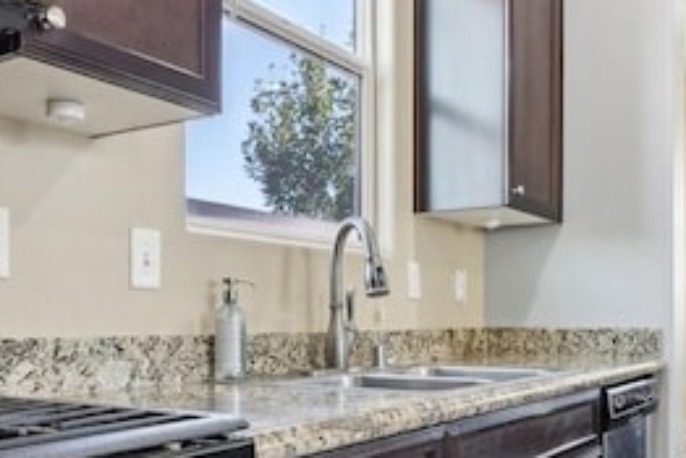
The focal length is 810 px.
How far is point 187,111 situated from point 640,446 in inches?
69.5

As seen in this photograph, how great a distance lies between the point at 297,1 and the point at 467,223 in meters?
1.01

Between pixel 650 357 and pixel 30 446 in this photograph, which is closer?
pixel 30 446

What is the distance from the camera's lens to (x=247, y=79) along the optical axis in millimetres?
2113

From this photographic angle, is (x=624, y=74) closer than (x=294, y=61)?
No

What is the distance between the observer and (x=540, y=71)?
9.17 feet

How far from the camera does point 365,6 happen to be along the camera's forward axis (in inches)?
103

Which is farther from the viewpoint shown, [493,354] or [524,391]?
[493,354]

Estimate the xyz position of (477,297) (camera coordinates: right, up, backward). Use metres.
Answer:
(0.50, -0.26, -3.03)

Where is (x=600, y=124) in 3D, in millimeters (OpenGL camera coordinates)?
(896, 353, -2882)

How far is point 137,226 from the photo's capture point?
161 cm

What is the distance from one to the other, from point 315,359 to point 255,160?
0.54m

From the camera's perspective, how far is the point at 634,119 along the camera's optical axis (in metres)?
2.81

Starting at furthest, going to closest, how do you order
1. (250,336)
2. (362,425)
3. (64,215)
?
(250,336) → (64,215) → (362,425)

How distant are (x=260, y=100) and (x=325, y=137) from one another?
1.02 ft

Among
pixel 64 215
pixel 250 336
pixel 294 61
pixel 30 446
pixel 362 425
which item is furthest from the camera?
pixel 294 61

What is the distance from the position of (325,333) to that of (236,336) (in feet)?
1.60

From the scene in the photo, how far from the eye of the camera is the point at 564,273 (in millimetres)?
2891

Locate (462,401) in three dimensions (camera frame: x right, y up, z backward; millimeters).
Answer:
(209, -306, -1399)

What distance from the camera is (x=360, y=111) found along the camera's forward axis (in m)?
2.55

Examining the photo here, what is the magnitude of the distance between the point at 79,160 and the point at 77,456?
2.97ft

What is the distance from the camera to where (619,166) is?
9.28 ft

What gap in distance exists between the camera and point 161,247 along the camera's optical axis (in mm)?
1659
